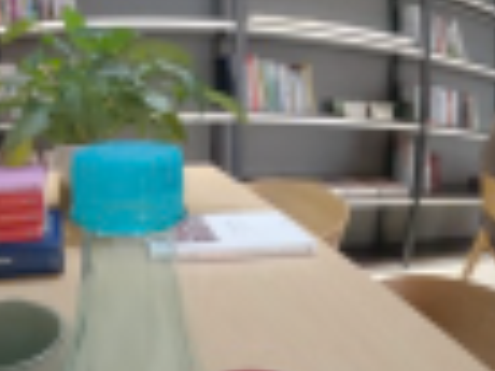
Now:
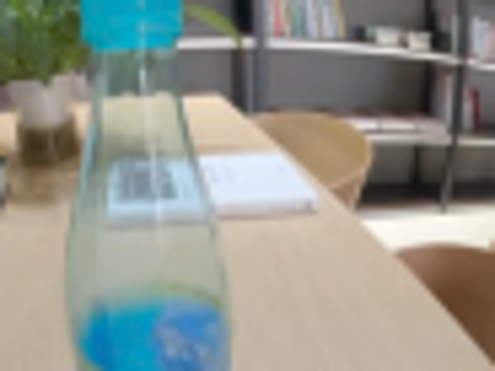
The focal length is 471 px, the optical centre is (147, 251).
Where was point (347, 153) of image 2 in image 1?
[325, 211]
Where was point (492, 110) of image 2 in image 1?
[450, 172]
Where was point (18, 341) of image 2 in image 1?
hidden
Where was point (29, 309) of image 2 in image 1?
hidden
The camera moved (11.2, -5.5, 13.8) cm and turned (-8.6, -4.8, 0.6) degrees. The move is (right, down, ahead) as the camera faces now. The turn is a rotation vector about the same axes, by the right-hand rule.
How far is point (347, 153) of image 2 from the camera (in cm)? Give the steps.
Same point in image 1: (325, 211)
Lens distortion: too large to triangulate
Estimated depth ≈ 86.5 cm
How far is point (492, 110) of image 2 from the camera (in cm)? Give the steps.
Same point in image 1: (450, 172)
Lens distortion: too large to triangulate
Estimated depth ≈ 223.2 cm
